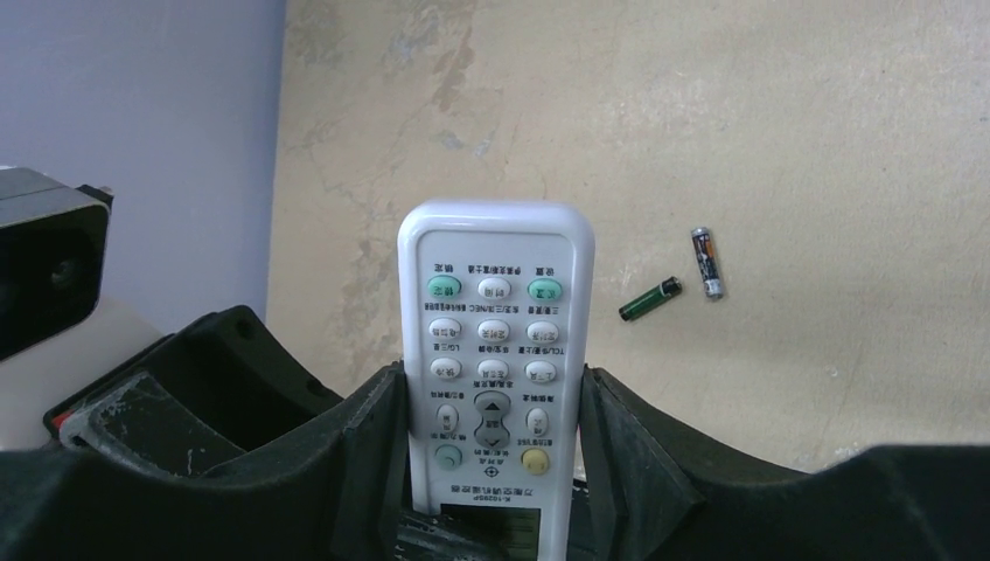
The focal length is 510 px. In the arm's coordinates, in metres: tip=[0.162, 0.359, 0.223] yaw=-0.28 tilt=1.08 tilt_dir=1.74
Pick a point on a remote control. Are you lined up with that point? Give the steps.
Remote control: at (496, 351)
Spot straight below the gripper: (497, 377)
Offset right in the image ≈ 0.012 m
Offset up in the image ≈ 0.008 m
Image right, in the arm's axes = (cos(yaw), sin(yaw)) = (cos(-0.28), sin(-0.28)) = (0.961, -0.276)
Image up, in the arm's axes = (-sin(yaw), cos(yaw)) = (0.276, 0.961)
Move = offset right · image right + offset up · image up = 0.012 · (0.961, -0.276) + 0.008 · (0.276, 0.961) = (0.014, 0.004) m
New position = tip + move = (0.162, 0.359) + (0.014, 0.004) = (0.176, 0.363) m
Length of the move = √(0.014² + 0.004²) = 0.015 m
Lined up (within 0.02 m)? 0.015 < 0.02, so yes
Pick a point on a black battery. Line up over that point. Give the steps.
Black battery: at (705, 263)
Spot straight below the gripper: (497, 377)
Offset right in the image ≈ 0.001 m
Offset up in the image ≈ 0.058 m
Image right, in the arm's axes = (cos(yaw), sin(yaw)) = (cos(-0.28), sin(-0.28)) = (0.961, -0.276)
Image up, in the arm's axes = (-sin(yaw), cos(yaw)) = (0.276, 0.961)
Move = offset right · image right + offset up · image up = 0.001 · (0.961, -0.276) + 0.058 · (0.276, 0.961) = (0.017, 0.055) m
New position = tip + move = (0.162, 0.359) + (0.017, 0.055) = (0.179, 0.414) m
Length of the move = √(0.017² + 0.055²) = 0.058 m
Already lined up (within 0.02 m)? 0.058 ≥ 0.02, so no
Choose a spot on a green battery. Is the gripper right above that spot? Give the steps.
Green battery: at (649, 300)
Spot straight below the gripper: (497, 377)
Offset right in the image ≈ -0.035 m, after correcting for the viewing angle (in raw pixels, the point is right of the landing spot)
Offset up in the image ≈ 0.037 m
Image right, in the arm's axes = (cos(yaw), sin(yaw)) = (cos(-0.28), sin(-0.28)) = (0.961, -0.276)
Image up, in the arm's axes = (-sin(yaw), cos(yaw)) = (0.276, 0.961)
Move = offset right · image right + offset up · image up = -0.035 · (0.961, -0.276) + 0.037 · (0.276, 0.961) = (-0.023, 0.045) m
New position = tip + move = (0.162, 0.359) + (-0.023, 0.045) = (0.139, 0.404) m
Length of the move = √((-0.023)² + 0.045²) = 0.051 m
Lined up (within 0.02 m)? 0.051 ≥ 0.02, so no
